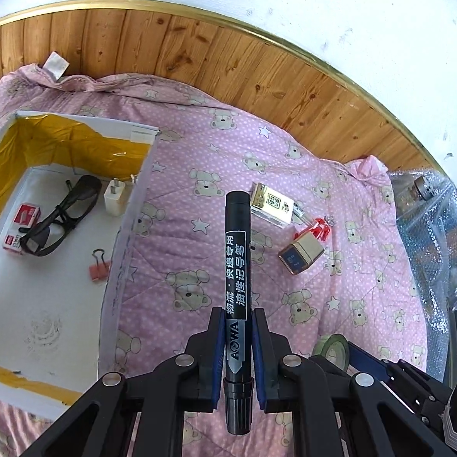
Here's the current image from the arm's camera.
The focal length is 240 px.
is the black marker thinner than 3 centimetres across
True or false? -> true
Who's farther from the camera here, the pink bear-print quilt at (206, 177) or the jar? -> jar
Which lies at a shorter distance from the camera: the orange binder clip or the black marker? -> black marker
